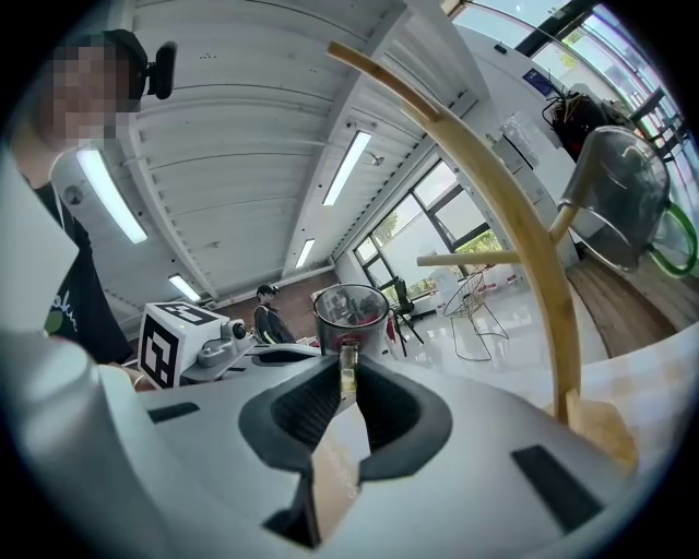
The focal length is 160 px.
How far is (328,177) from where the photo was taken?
2.38 m

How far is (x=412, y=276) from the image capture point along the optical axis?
3884mm

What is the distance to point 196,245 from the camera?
2.09m

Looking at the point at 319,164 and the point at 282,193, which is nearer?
the point at 319,164

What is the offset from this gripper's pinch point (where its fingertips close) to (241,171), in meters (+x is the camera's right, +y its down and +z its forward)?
(-1.247, -1.300, 1.454)

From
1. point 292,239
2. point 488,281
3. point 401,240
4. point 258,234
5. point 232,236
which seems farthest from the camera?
point 401,240

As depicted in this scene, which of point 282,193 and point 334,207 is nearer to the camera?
point 282,193

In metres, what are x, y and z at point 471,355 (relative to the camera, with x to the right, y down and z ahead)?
(1.243, 0.792, 1.332)

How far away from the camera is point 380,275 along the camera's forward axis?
4.74 m

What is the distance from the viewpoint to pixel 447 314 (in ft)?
8.93

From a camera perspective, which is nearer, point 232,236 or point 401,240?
point 232,236

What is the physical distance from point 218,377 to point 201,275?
3685 millimetres

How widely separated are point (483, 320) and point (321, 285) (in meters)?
4.47

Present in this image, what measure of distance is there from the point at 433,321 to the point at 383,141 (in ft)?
10.77

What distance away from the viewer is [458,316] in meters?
2.41

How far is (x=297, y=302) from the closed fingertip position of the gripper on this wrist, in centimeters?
504.2

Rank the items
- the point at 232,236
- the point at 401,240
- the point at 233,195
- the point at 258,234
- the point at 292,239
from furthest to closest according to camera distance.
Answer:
1. the point at 401,240
2. the point at 292,239
3. the point at 258,234
4. the point at 232,236
5. the point at 233,195

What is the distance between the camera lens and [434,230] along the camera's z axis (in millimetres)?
3112

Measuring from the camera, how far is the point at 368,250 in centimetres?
475.9

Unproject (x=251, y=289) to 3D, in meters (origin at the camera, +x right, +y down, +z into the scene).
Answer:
(-2.691, 0.369, 4.240)

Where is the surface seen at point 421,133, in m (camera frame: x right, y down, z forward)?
(1.253, -2.442, 2.139)

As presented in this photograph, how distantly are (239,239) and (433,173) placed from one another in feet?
12.79

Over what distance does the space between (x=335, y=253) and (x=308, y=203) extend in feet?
9.69

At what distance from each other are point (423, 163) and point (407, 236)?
1612 millimetres

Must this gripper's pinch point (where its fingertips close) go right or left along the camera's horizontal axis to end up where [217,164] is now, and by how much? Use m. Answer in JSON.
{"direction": "left", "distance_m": 1.398}

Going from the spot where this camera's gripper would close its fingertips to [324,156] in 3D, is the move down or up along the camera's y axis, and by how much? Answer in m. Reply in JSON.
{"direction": "up", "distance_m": 1.515}

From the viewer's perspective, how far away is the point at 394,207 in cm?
365.6
